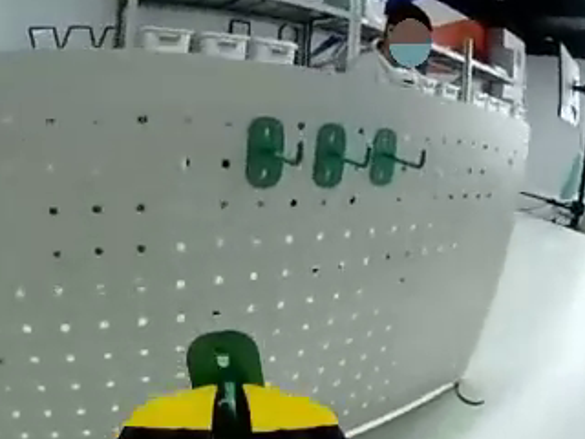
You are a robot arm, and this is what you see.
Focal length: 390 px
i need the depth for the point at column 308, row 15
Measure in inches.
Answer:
about 102.0 inches
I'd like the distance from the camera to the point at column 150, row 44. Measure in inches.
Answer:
about 70.7 inches
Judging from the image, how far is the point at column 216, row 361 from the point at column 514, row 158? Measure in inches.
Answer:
about 17.0 inches
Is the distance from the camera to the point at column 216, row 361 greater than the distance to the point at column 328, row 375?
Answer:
nope
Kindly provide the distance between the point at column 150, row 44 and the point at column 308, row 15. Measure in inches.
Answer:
about 51.9 inches
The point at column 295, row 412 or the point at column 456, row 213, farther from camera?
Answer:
the point at column 456, row 213
